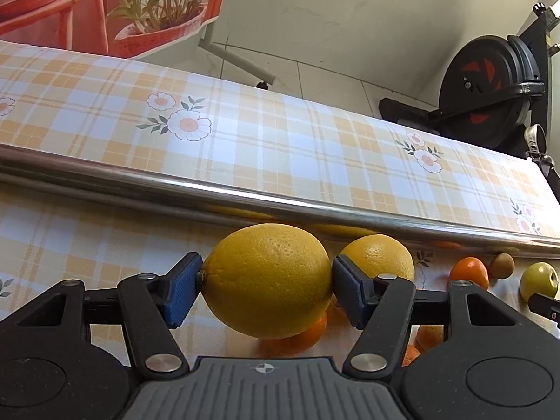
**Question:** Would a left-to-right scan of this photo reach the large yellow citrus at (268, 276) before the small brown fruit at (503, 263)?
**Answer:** Yes

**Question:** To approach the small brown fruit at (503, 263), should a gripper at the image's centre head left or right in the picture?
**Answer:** Right

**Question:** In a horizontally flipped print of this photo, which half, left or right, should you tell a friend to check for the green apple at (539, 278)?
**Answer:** Left

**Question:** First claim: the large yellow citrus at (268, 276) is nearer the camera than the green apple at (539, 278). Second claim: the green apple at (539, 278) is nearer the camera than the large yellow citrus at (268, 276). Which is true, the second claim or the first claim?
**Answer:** The first claim

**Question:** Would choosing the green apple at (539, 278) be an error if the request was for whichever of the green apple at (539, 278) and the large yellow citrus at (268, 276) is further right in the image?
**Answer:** No

